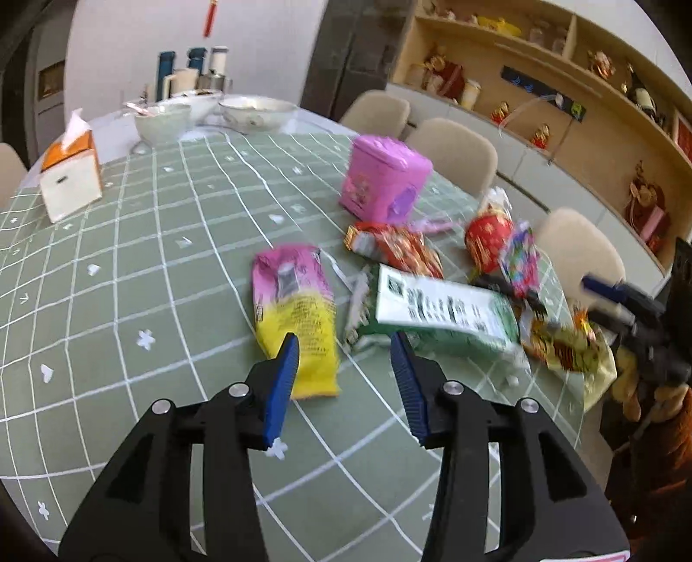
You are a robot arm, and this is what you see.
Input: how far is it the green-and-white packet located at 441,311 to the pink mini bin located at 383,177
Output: 5.9 inches.
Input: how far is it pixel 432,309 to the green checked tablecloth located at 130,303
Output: 9.1 inches.
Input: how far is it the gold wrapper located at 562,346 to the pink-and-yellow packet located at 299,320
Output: 10.2 inches.
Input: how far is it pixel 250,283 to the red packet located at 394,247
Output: 5.1 inches.
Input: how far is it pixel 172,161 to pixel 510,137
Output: 45.5 inches.
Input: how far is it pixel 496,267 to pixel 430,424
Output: 9.5 inches.
